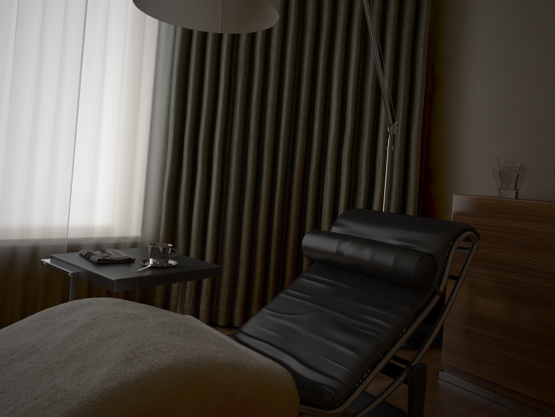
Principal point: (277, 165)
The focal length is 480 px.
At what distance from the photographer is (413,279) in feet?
5.22

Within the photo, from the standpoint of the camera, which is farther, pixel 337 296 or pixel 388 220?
pixel 388 220

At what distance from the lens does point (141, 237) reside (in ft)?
9.40

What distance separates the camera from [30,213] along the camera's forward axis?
2482mm

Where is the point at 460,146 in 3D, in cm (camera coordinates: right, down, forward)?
(107, -11, 279)

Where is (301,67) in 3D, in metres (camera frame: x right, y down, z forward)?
(0.14, -0.59, 2.88)

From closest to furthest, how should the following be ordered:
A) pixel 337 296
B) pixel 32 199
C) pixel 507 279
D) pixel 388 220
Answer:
pixel 337 296 < pixel 388 220 < pixel 507 279 < pixel 32 199

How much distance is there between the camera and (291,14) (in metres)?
2.84

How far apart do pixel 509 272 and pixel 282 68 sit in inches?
65.5

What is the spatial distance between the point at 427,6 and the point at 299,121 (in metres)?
0.99

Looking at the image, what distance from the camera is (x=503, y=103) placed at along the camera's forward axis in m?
2.61

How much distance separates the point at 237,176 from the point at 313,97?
0.67 m

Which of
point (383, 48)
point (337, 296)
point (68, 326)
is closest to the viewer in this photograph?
point (68, 326)

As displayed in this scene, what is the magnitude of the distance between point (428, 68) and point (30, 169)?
2.35m

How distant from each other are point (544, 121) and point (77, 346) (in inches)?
92.6

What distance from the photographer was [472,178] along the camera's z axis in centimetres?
272

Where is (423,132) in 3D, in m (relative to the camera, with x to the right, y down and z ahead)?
(0.90, -0.20, 2.97)

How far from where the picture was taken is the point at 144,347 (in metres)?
1.09

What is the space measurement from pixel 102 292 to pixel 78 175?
681 mm

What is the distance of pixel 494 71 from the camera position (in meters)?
2.67

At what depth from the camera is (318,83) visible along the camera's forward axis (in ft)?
9.35

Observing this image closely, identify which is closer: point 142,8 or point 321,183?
point 142,8

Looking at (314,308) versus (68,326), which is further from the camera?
(314,308)
